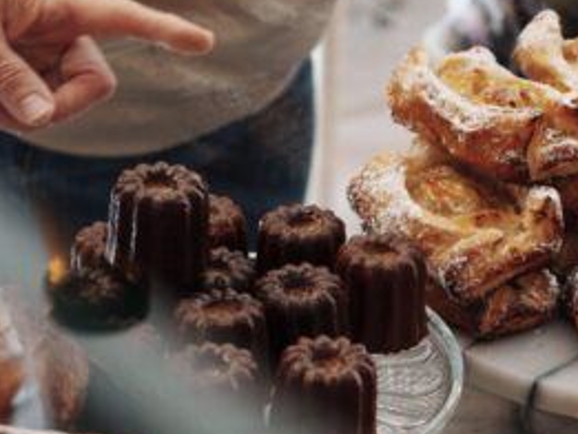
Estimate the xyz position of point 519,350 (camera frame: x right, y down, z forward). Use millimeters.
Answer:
(168, 99, 1032)

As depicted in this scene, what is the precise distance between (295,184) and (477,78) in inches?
13.6

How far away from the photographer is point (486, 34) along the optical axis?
53.2 inches

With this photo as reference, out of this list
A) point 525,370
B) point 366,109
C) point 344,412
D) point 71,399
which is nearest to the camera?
point 71,399

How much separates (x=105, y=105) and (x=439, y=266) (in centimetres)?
34

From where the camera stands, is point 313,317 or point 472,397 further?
point 472,397

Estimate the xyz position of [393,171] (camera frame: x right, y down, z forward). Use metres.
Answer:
(0.08, -0.04, 1.11)

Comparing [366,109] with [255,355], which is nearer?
[255,355]

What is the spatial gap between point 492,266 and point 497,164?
0.09m

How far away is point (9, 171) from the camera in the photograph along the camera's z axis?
4.00 ft

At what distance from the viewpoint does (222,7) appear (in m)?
1.23

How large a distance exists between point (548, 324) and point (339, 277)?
0.24 meters

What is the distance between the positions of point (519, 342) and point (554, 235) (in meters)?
0.08

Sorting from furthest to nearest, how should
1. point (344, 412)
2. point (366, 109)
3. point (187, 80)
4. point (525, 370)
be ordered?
point (366, 109) → point (187, 80) → point (525, 370) → point (344, 412)

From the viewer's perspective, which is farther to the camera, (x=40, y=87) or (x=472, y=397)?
(x=472, y=397)

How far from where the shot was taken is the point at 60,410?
648 millimetres

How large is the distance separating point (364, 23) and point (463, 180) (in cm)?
152

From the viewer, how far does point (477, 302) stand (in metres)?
1.02

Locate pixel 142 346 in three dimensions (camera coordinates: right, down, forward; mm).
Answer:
(-85, 76, 800)

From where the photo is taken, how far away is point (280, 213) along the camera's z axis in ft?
3.10

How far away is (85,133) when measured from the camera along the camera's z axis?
4.00 feet

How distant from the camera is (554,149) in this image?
106 cm

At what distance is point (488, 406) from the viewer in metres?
1.15
